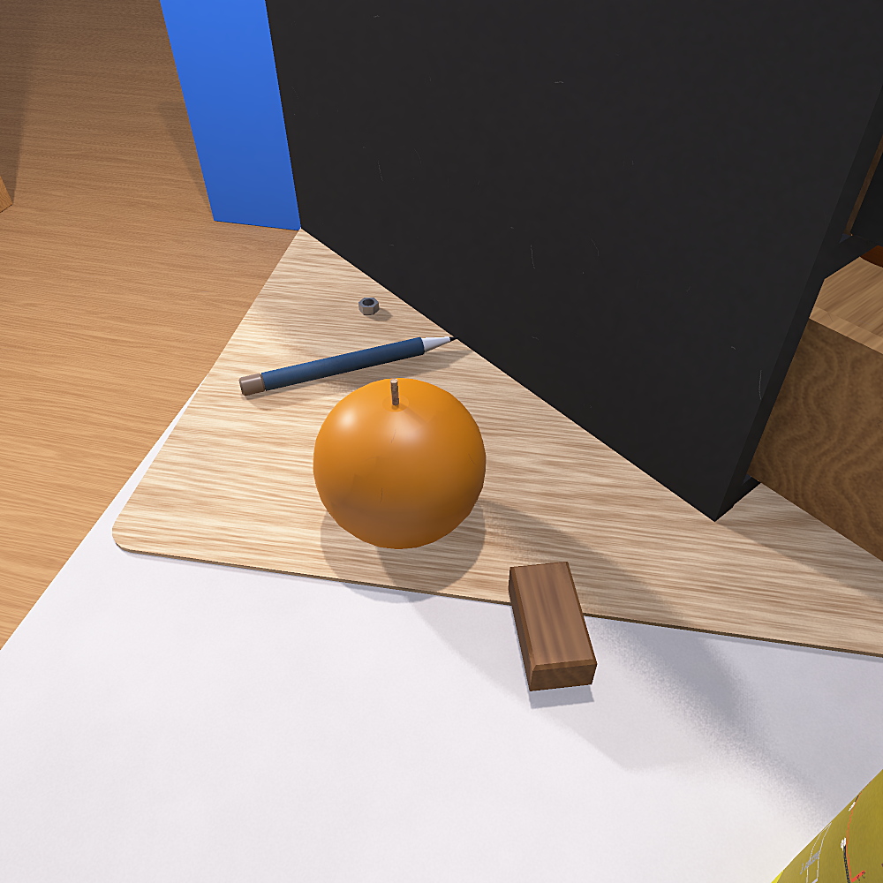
* **which farther the pen at (339, 364) or the block at (551, 627):** pen
* **further back: the point at (160, 230) or the point at (451, 320):** point at (160, 230)
* **point-to-point distance the pen at (339, 364)–the block at (551, 627) (cm):** 17.4
* **farther from lens, the point at (683, 652) or the nut at (368, 305):** nut at (368, 305)
* **depth at the point at (632, 451) (cm):** 31.3
